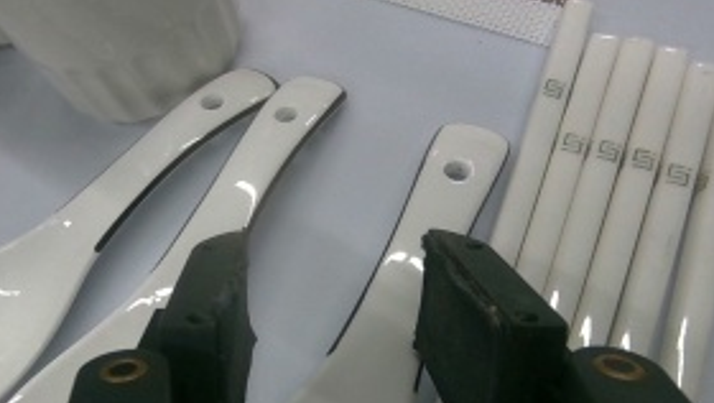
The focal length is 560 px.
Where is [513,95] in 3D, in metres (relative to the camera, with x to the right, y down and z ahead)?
(0.040, -0.027, 0.153)

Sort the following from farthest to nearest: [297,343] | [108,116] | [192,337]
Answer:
[108,116], [297,343], [192,337]

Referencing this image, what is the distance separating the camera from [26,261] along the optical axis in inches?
5.08

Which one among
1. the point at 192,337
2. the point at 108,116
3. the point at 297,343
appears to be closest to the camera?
the point at 192,337

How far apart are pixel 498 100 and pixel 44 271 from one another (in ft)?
0.408

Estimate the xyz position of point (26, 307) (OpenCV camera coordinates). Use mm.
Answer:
(-80, 26, 124)

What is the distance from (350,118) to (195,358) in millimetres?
98

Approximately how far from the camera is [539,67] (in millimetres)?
156

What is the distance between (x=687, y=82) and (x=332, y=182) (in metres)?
0.089

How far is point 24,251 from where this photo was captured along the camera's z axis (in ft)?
0.427

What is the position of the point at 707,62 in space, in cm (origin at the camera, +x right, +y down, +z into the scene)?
(8.6, -3.4, 15.2)

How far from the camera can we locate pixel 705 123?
0.467 feet

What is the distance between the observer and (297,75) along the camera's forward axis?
0.164 metres

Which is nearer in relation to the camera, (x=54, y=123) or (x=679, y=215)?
(x=679, y=215)

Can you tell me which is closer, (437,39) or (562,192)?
(562,192)

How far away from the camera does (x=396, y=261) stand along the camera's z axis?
0.404 ft

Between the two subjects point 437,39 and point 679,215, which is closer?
point 679,215

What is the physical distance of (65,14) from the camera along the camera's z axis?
0.118 meters

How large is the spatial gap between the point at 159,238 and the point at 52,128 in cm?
5.9

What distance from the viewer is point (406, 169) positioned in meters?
0.146

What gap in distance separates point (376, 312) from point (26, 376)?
86mm

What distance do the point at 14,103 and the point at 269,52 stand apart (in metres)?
0.086

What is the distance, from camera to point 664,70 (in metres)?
0.149
